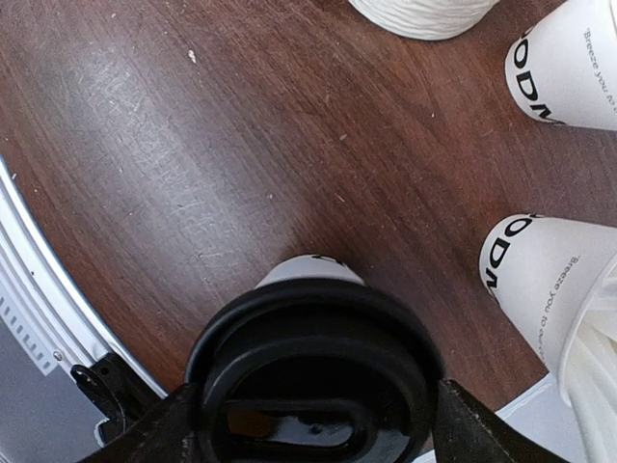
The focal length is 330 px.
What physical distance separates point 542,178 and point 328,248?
15.6 cm

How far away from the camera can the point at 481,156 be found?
18.4 cm

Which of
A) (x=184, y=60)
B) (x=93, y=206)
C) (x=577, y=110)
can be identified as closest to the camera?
(x=577, y=110)

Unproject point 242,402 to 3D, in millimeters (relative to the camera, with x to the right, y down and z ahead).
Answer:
(-20, 50, 83)

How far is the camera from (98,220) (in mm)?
196

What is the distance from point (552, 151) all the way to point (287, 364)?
218 mm

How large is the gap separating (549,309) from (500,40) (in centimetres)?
16.8

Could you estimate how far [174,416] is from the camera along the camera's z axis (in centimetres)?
7.3

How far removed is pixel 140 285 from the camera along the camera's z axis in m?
0.206

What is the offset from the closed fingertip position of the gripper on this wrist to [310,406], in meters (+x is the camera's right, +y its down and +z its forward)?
(-0.002, -0.004, -0.008)

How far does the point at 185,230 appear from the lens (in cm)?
19.7

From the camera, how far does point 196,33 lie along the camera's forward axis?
0.553 ft

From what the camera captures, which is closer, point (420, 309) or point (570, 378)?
point (570, 378)

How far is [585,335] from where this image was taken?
0.303 feet

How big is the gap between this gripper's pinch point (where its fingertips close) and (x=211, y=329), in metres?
0.040

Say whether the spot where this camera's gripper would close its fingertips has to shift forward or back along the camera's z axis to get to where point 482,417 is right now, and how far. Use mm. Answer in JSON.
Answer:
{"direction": "back", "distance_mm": 26}

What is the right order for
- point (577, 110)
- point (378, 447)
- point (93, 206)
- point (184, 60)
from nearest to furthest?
point (378, 447)
point (577, 110)
point (184, 60)
point (93, 206)

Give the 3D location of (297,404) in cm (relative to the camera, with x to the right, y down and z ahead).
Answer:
(-0.5, 5.0, 8.4)

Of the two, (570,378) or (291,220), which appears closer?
(570,378)

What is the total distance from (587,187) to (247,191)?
247mm

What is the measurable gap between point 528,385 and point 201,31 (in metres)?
0.374

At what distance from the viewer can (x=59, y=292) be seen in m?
0.210

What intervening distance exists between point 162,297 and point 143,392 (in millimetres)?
98

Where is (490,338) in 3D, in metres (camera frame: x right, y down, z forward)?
(0.133, 0.082, 0.213)

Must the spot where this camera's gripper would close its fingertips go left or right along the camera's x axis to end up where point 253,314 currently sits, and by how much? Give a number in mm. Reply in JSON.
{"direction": "left", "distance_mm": 19}

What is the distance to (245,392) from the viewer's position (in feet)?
0.276
